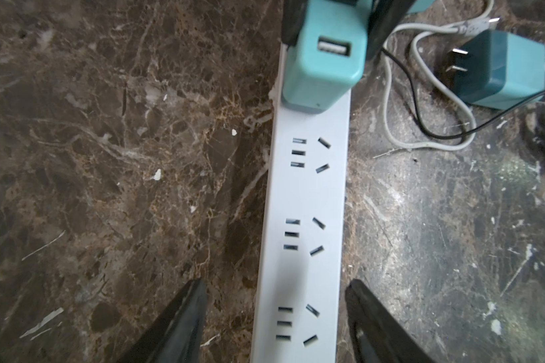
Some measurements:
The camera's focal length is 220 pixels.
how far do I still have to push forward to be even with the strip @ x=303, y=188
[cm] Estimated 4.1 cm.
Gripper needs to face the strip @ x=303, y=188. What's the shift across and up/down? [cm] Translate 1.6 cm right and 2.1 cm up.
